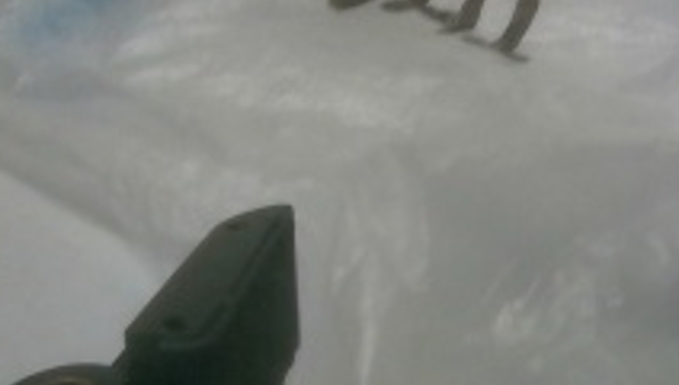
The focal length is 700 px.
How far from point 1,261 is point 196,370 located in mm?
153

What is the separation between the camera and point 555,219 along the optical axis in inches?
6.85

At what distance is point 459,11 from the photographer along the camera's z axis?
219 millimetres

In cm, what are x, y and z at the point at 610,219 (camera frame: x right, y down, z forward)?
(7.0, 0.7, 17.2)

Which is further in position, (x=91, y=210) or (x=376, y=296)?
(x=91, y=210)

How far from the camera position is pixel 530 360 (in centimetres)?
15.7

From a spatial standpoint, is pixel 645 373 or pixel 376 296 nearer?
pixel 645 373

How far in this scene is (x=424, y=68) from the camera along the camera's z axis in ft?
0.681

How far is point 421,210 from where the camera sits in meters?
0.183

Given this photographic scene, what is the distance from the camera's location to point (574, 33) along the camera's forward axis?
0.207m

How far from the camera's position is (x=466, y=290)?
0.170 metres

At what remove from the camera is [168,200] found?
0.659 feet

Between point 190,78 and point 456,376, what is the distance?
123 millimetres

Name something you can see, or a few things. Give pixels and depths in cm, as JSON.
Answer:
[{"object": "bag", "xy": [523, 142], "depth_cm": 18.5}]

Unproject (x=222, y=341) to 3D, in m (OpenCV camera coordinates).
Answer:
(-0.012, 0.015, 0.072)

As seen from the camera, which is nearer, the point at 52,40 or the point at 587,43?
the point at 587,43

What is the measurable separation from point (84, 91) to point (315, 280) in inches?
4.09

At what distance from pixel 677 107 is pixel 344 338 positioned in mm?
113
